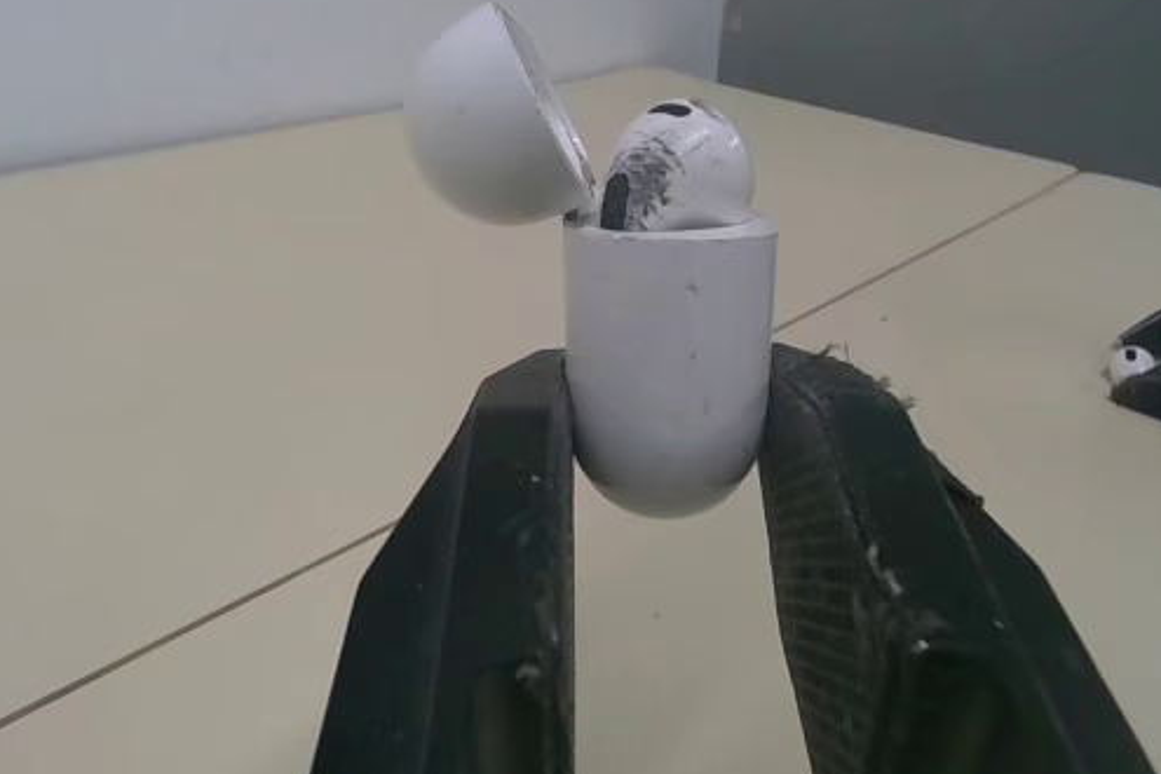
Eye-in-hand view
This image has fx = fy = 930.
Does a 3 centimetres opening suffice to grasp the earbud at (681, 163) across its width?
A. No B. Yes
B. Yes

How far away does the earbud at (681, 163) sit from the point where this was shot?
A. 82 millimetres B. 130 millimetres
A. 82 millimetres

